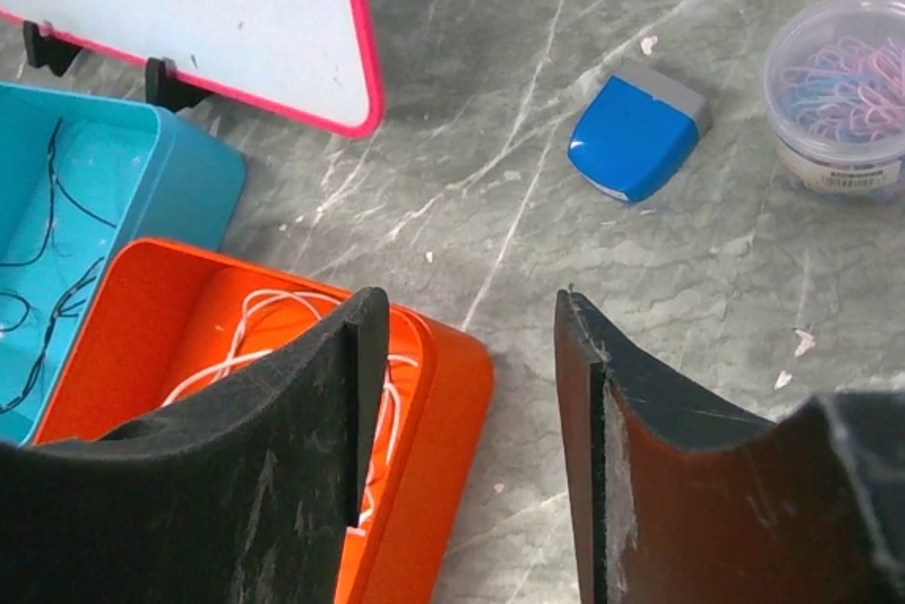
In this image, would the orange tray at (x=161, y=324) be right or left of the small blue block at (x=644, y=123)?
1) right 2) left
2)
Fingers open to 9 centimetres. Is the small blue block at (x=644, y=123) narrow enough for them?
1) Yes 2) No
1)
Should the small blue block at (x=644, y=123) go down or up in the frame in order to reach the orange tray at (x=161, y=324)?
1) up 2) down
2)
